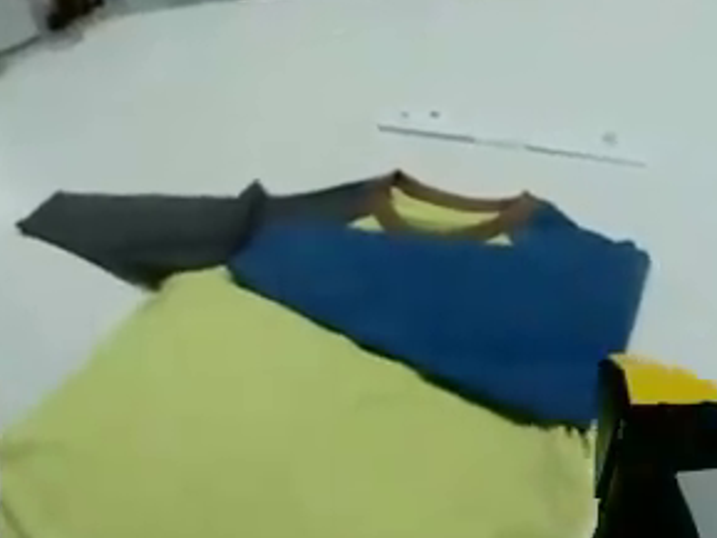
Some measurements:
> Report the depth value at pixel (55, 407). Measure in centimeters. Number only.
33.9
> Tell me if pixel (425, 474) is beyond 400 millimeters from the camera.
no
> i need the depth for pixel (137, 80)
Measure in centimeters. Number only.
93.1
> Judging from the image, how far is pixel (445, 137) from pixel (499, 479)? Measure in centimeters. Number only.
37.1
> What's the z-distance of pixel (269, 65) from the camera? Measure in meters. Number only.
0.819
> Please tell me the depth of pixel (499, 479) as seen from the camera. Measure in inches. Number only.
10.1
